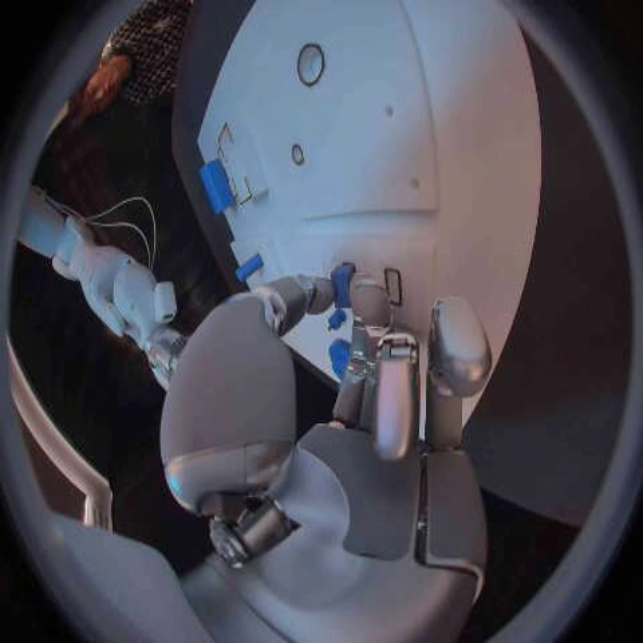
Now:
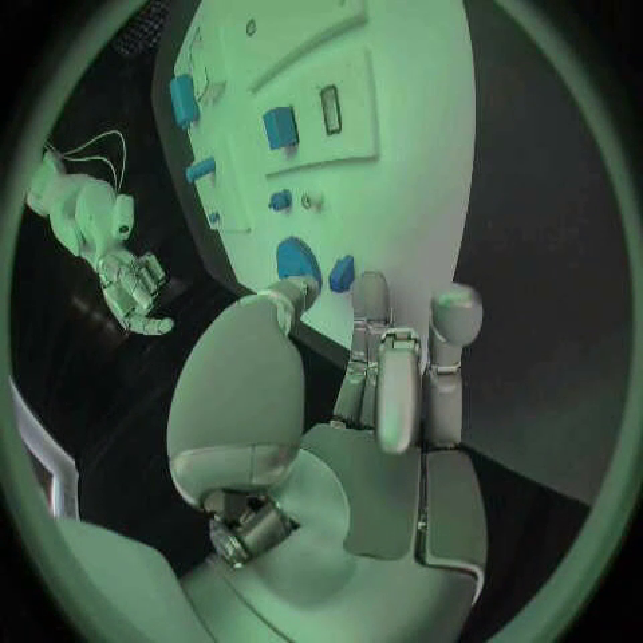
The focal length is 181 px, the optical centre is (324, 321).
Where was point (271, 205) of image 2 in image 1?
[330, 328]
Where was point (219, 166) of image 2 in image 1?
[267, 263]
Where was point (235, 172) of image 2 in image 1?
[284, 273]
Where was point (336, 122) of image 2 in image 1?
[398, 295]
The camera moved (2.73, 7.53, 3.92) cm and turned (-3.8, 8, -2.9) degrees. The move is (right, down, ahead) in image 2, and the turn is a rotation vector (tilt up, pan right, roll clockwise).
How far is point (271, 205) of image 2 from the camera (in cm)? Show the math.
Match in image 1: (330, 328)
Lens distortion: too large to triangulate
Estimated depth: about 14.4 cm
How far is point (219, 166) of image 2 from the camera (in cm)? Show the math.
Match in image 1: (267, 263)
Lens distortion: too large to triangulate
Estimated depth: about 17.6 cm
